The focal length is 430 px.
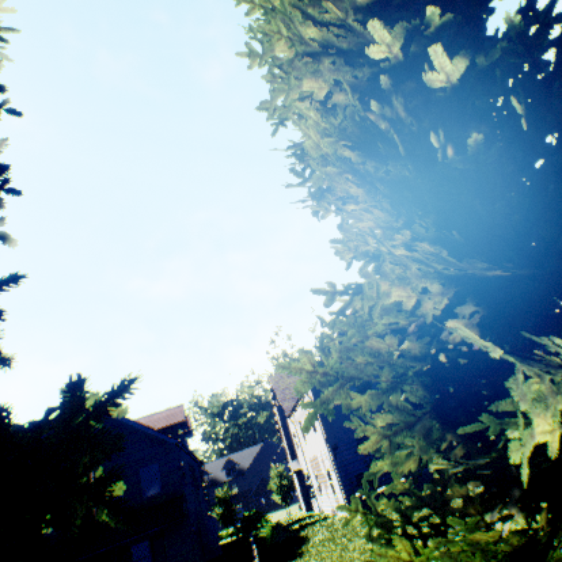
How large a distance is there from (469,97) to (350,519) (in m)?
4.02

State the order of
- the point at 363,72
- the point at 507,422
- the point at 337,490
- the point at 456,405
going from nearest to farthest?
1. the point at 507,422
2. the point at 456,405
3. the point at 363,72
4. the point at 337,490

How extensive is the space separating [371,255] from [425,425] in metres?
1.69

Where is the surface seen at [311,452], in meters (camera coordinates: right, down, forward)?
(2.31, 11.71, 31.81)

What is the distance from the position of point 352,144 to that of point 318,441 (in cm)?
2612

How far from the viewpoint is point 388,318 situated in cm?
427

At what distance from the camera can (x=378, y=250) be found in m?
3.89

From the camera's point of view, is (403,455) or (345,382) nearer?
(345,382)

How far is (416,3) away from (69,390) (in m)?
5.32

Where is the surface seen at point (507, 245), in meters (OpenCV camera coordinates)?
(2.04, -0.33, 3.74)

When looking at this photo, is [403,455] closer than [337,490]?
Yes

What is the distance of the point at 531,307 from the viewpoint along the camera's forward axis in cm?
426

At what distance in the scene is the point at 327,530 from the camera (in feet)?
75.9

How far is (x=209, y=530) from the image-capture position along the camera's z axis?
1305 inches

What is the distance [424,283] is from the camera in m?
3.88

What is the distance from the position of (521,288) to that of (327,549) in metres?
17.2

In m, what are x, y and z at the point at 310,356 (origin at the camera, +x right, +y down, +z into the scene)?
(0.30, 0.71, 4.31)

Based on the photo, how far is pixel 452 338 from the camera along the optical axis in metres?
3.89

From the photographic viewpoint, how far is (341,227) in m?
5.13

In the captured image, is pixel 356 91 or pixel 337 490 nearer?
pixel 356 91

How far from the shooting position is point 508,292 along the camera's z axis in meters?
3.77

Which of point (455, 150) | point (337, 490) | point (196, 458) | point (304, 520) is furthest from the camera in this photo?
point (196, 458)

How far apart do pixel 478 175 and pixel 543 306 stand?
5.31 feet
